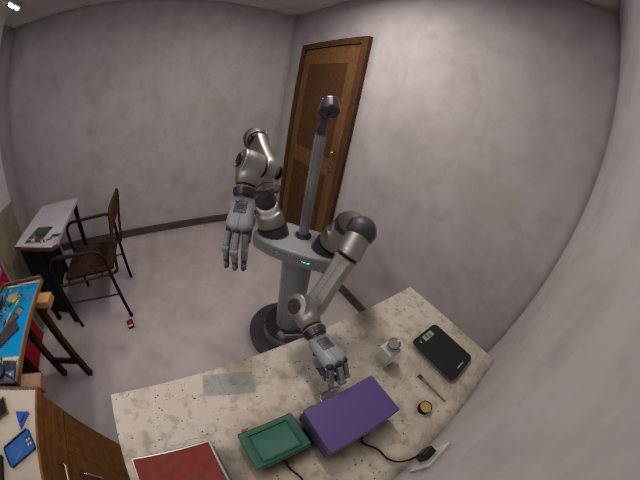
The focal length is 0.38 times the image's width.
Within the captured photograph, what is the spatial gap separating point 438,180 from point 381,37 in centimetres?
109.0

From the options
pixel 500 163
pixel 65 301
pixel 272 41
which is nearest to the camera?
pixel 500 163

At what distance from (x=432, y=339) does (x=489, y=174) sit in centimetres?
82.4

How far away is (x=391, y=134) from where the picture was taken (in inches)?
56.10

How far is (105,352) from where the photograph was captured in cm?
110.5

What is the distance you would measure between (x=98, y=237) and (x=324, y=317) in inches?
100.89

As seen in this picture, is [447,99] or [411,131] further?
[411,131]

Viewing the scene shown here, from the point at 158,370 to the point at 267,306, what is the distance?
3.110 ft

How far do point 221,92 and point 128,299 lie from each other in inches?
82.95

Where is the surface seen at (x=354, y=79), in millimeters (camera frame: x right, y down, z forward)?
(250, -1162, 1507)

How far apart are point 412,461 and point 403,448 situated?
5.0cm

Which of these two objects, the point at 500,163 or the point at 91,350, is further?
the point at 91,350

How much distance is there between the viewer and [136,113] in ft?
5.380

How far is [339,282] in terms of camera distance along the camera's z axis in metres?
0.708

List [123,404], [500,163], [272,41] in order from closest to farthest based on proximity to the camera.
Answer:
1. [123,404]
2. [500,163]
3. [272,41]

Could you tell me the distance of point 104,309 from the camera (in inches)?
54.16

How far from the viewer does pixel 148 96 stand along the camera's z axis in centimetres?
162.4

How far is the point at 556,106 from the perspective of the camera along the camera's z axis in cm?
59.8

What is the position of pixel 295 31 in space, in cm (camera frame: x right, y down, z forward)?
(-26.8, -228.0, 200.1)

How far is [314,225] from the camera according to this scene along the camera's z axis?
2.281m

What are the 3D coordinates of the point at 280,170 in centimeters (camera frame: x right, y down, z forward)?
(-11.8, -20.8, 71.1)

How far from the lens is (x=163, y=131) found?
74.95 inches
